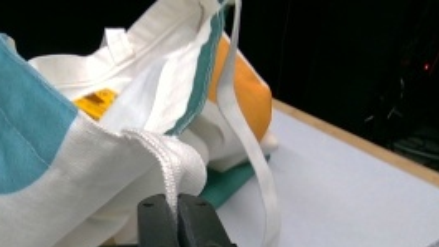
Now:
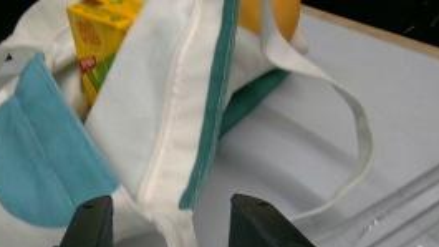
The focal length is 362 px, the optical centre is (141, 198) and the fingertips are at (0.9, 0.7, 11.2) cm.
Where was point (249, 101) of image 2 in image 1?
[223, 190]
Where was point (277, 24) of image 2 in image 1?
[247, 122]
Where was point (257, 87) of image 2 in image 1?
[233, 180]
